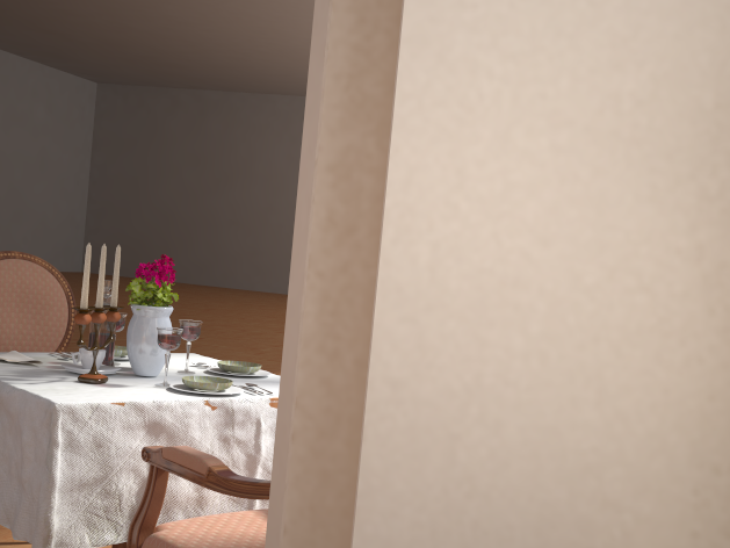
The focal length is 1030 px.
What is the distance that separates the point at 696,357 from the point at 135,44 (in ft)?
56.6

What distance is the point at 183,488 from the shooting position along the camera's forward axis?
7.52 ft

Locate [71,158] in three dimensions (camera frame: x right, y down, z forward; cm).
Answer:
(-599, -236, 2154)

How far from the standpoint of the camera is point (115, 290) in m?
2.47

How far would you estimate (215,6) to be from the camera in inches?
535

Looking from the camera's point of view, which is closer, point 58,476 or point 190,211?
point 58,476

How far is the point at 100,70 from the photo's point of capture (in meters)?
20.3

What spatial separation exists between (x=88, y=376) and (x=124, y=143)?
20318 mm

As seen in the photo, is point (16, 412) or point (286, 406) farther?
point (16, 412)

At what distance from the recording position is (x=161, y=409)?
225 cm

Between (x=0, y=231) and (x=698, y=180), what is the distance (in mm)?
20109

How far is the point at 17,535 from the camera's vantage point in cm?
218

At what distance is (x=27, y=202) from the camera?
20260 millimetres

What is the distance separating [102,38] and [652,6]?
17.1 meters

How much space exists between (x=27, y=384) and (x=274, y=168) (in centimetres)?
1895

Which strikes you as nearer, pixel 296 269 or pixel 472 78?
pixel 472 78

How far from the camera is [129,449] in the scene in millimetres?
2201

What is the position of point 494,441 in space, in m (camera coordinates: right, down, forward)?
(0.10, 0.12, 0.75)

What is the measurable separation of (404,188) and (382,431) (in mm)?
183

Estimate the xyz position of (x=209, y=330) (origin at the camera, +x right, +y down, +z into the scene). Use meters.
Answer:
(-1.71, 0.62, 11.46)

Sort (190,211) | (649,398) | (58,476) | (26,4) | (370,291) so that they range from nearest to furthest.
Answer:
(649,398) → (370,291) → (58,476) → (26,4) → (190,211)

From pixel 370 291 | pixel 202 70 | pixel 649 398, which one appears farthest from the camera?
pixel 202 70

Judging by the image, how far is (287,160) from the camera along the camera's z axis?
68.9 ft
